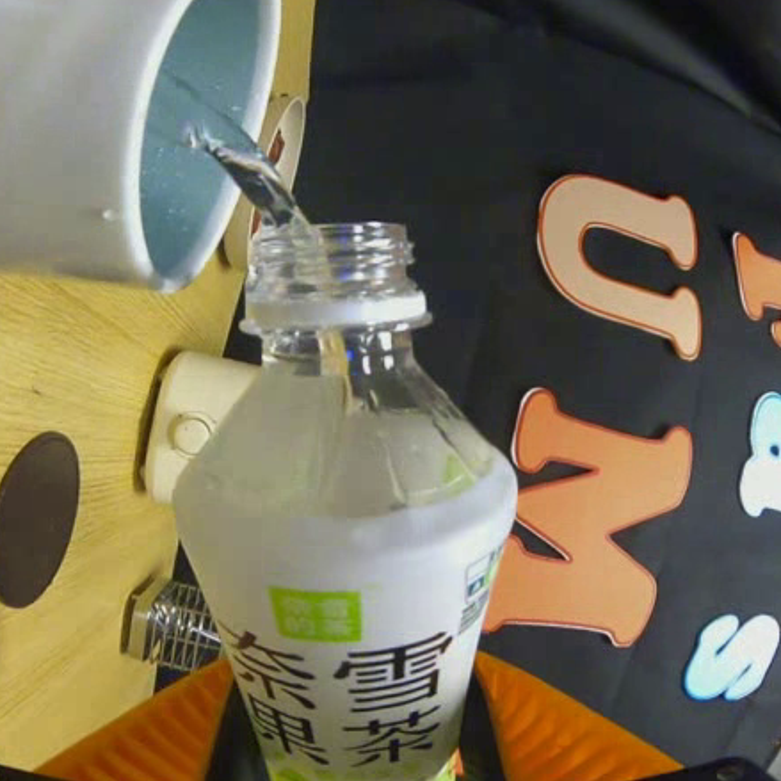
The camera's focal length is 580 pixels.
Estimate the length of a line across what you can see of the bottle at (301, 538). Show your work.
Actual span: about 5.2 cm
Edges: (177, 515), (494, 575)
Span in the image = sqrt((494 - 177)^2 + (575 - 515)^2) = 323 px
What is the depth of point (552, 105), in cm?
79.0
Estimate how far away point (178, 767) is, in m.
0.087
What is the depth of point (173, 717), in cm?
10.6
